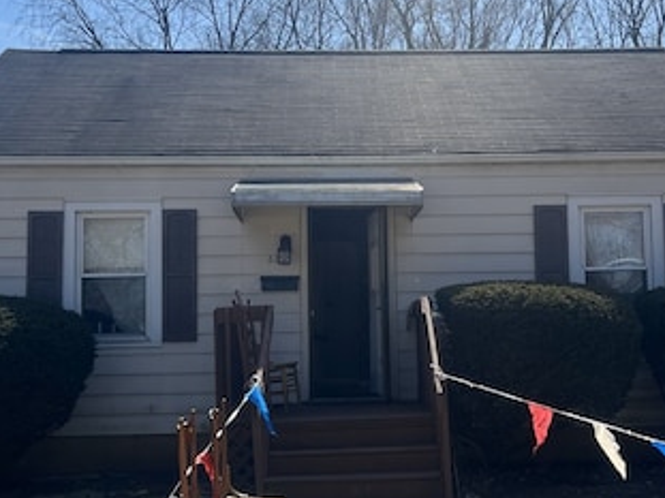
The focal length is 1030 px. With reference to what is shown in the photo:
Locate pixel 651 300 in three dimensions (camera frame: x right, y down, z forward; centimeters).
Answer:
(306, 49, 976)

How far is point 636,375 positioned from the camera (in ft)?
32.5

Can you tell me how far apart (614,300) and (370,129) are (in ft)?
11.0

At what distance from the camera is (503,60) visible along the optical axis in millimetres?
13423

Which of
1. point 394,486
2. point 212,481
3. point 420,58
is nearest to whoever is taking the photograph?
point 212,481

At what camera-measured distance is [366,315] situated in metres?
11.2

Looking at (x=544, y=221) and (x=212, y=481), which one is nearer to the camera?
(x=212, y=481)

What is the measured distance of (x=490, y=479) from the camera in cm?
894

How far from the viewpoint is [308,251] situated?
10.9 meters

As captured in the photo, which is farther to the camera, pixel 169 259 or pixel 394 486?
pixel 169 259

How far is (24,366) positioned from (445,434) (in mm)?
3574

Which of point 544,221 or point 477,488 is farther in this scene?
point 544,221

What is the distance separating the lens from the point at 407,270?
10.6 meters

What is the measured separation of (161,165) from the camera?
10.4 m

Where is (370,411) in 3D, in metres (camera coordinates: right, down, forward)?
(0.36, 1.50, 9.43)

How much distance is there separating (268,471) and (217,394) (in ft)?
4.51

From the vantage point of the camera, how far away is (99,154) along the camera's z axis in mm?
10384

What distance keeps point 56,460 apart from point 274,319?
2.56 meters

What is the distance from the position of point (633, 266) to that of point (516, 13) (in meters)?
20.2

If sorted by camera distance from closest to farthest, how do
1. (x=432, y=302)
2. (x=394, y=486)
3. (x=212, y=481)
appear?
(x=212, y=481) → (x=394, y=486) → (x=432, y=302)

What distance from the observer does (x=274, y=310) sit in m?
10.4

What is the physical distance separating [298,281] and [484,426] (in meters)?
2.70

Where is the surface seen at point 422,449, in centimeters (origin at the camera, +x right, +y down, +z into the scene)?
(75, 169, 856)
